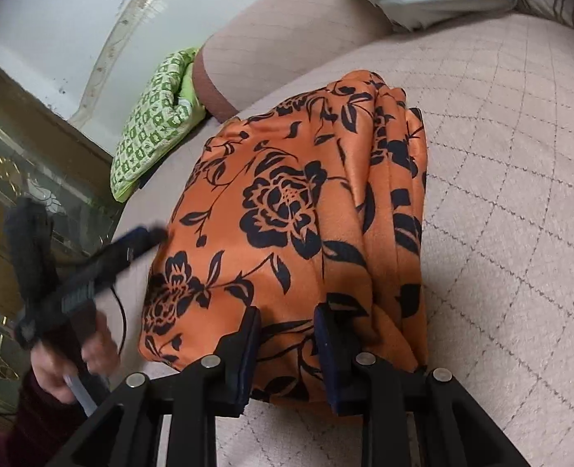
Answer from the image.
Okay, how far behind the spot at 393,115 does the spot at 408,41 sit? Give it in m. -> 0.109 m
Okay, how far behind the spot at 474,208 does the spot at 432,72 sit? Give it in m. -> 0.073 m
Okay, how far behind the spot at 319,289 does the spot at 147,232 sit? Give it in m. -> 0.059 m
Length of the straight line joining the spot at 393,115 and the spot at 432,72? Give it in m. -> 0.119 m
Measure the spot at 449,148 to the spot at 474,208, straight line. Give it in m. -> 0.057 m
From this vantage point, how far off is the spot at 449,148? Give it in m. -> 0.155 m
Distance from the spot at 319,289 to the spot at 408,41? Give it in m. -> 0.394 m
